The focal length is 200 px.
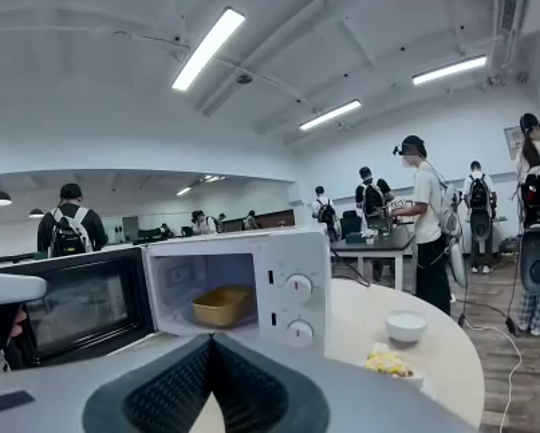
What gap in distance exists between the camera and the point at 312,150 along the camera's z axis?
510.3 cm

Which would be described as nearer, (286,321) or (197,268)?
(286,321)

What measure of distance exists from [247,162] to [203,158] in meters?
1.088

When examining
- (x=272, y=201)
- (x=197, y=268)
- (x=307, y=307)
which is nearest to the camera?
(x=307, y=307)

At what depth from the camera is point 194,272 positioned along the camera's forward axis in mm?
592

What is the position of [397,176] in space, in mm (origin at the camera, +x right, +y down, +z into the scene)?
(2613, -832, 3998)

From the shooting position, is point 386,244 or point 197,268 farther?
point 386,244

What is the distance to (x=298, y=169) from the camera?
5.390 meters

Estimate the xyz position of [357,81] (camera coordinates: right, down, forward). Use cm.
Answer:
(167.3, -243.1, 337.7)

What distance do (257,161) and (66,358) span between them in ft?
15.091

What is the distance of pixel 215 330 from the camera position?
0.392 m

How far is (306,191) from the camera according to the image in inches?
208.85

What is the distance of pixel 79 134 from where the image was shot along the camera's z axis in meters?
1.928

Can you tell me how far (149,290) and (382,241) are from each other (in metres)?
1.892

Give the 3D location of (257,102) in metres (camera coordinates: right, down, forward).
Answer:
(-0.152, -2.206, 3.703)

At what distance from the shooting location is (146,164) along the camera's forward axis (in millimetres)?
2679

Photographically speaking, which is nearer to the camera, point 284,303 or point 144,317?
point 284,303

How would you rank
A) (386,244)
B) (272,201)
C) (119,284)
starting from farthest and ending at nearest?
(272,201) → (386,244) → (119,284)

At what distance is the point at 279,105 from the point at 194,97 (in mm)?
1661

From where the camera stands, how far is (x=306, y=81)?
10.877 ft

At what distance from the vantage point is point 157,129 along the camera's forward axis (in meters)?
2.856

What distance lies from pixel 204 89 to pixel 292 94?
1.553m

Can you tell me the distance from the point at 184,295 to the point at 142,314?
148 millimetres
